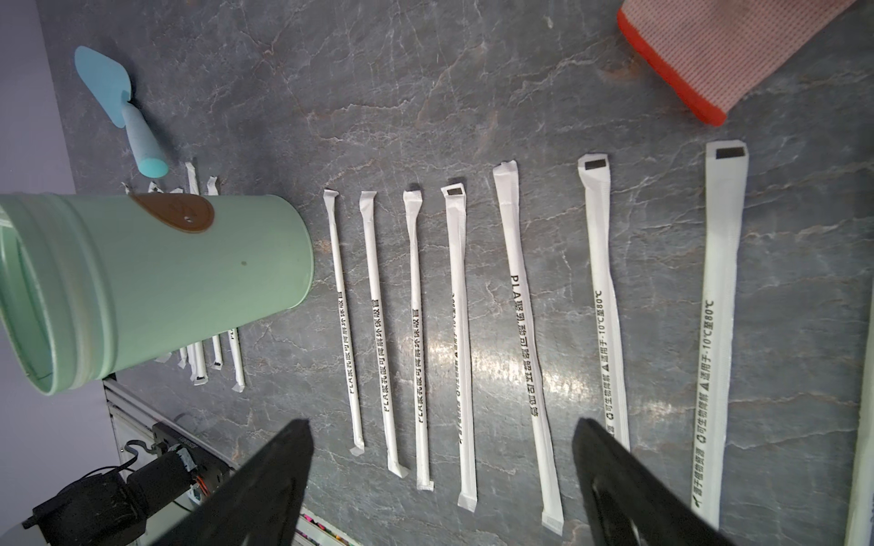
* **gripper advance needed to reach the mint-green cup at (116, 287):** 3.1 inches.
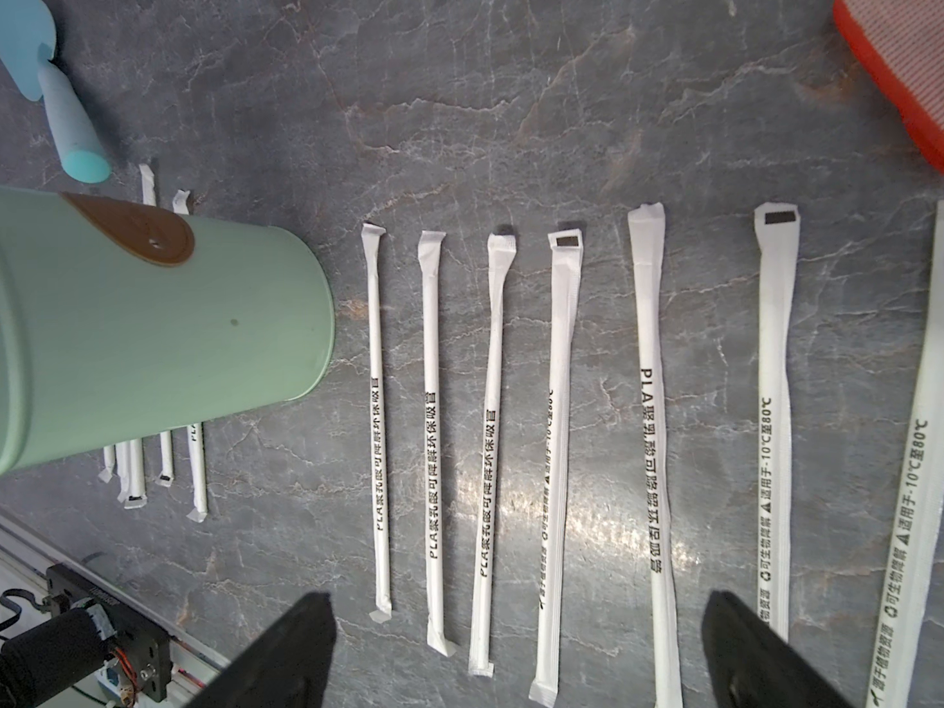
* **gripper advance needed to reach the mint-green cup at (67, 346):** 3.1 inches.
